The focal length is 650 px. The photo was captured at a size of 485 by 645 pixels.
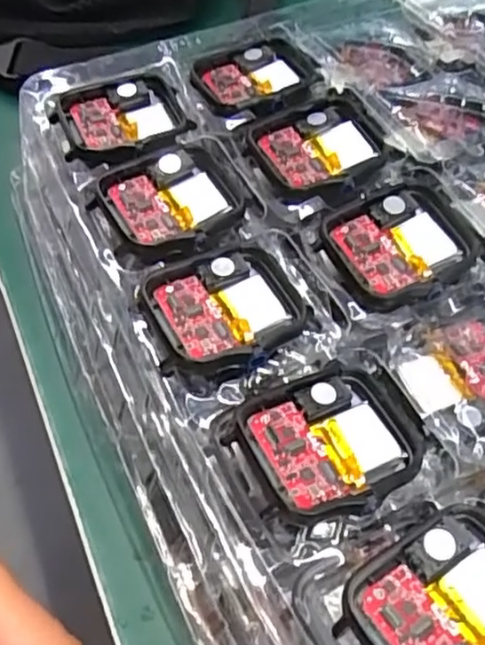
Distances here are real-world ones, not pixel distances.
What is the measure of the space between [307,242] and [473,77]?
0.398 feet

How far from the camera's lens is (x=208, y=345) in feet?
0.597

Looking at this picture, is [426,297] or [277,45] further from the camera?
[277,45]

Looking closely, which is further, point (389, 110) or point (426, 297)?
point (389, 110)

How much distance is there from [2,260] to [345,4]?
7.66 inches

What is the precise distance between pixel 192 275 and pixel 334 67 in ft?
0.394

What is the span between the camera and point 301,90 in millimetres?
250

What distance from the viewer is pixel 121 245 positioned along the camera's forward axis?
20.4 centimetres

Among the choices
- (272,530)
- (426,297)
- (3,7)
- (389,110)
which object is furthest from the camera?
(3,7)

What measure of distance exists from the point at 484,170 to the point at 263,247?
0.092m

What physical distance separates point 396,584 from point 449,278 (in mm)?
101

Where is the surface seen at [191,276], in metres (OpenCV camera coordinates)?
(-0.016, -0.014, 0.198)

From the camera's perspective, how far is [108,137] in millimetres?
237

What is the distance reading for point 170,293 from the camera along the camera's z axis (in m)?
0.194

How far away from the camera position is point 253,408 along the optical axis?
6.87 inches

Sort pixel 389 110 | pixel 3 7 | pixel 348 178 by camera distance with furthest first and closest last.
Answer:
pixel 3 7
pixel 389 110
pixel 348 178

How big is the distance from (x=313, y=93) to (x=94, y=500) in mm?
173

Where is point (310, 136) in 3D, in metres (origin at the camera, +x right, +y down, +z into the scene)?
(0.025, -0.068, 0.240)

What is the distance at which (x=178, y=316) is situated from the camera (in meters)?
0.189

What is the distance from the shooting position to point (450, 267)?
0.208 metres

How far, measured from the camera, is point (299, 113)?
9.56 inches

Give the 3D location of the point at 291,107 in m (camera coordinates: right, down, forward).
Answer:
(0.018, -0.080, 0.244)

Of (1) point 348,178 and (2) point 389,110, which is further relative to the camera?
(2) point 389,110
